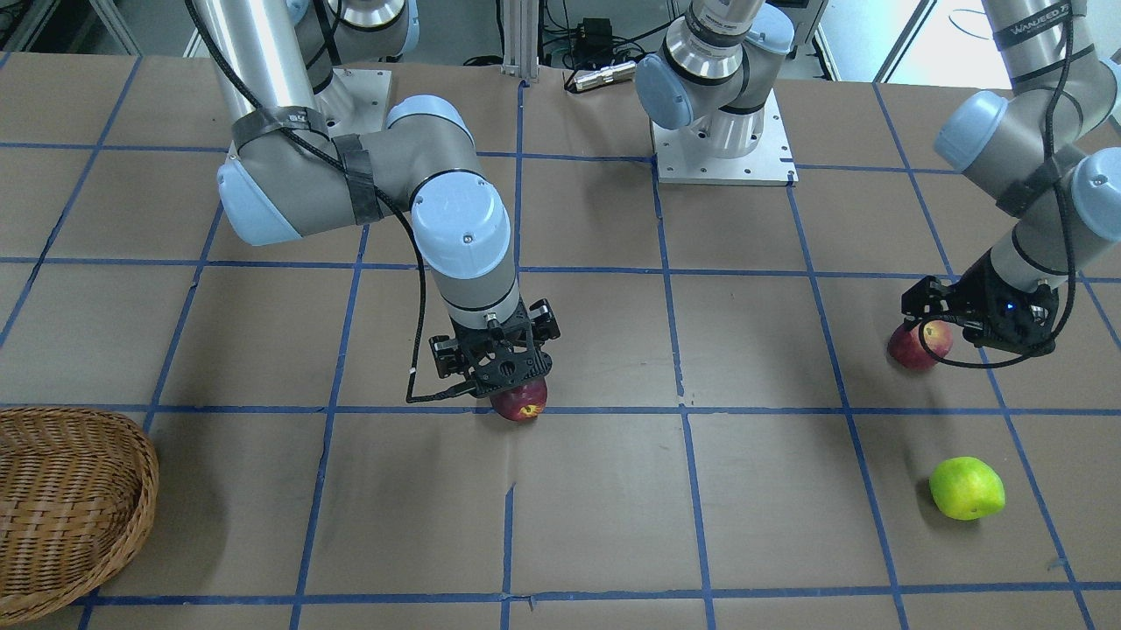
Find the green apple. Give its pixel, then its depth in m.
(964, 489), 0.758 m
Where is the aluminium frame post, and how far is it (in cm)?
(520, 17), 108.6 cm
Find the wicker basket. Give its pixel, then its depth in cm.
(78, 486), 75.8 cm
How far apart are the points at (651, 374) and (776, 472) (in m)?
0.216
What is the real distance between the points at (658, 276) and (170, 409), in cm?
72.8
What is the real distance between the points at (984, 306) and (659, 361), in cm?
40.3
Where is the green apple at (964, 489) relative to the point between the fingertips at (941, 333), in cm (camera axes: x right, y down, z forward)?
-1.3, 19.2, -6.9
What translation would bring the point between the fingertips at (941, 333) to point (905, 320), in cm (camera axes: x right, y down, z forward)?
-5.5, -1.8, -1.2
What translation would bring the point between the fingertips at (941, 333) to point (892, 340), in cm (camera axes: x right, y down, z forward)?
-1.4, 1.3, 9.5
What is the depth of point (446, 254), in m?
0.486
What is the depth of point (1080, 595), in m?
0.767
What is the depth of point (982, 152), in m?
0.611
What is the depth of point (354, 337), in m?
0.898
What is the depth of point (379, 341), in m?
0.900
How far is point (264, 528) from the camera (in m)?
0.761
